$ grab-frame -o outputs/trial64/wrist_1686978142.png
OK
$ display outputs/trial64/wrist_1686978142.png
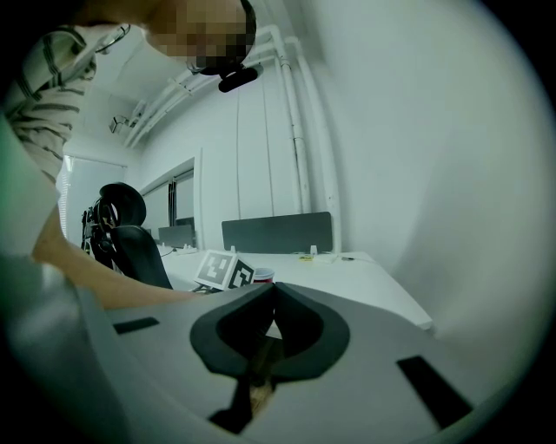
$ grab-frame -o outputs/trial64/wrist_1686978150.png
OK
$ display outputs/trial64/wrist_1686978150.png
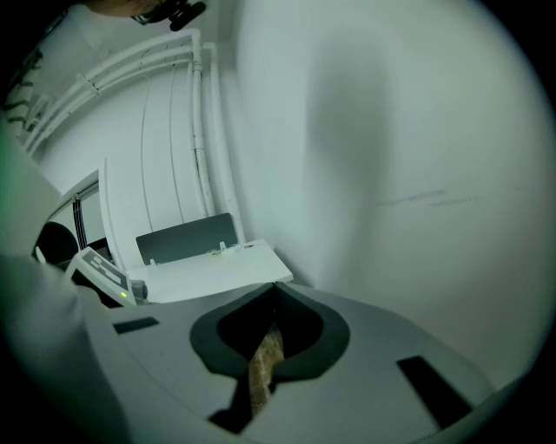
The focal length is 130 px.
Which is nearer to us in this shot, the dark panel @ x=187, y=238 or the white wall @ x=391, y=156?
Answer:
white wall
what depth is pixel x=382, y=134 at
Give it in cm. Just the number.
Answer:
15.9
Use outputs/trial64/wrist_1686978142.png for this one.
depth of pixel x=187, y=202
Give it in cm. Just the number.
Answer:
149.0
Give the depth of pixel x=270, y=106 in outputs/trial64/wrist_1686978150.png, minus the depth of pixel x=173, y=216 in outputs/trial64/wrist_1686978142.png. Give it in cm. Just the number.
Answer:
-107.9
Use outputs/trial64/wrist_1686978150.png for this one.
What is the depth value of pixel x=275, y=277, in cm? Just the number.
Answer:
43.3
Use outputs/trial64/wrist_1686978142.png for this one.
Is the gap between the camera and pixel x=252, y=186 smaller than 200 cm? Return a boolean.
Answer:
True
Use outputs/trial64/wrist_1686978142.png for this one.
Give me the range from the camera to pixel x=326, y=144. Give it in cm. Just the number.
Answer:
76.3
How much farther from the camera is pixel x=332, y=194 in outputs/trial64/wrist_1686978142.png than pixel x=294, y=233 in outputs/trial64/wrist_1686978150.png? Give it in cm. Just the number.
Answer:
10.7
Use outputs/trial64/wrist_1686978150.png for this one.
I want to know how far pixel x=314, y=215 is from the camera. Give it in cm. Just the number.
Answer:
43.5
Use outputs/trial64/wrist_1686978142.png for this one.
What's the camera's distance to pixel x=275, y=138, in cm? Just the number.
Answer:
95.2
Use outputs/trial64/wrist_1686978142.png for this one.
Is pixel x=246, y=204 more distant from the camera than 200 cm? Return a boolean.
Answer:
False
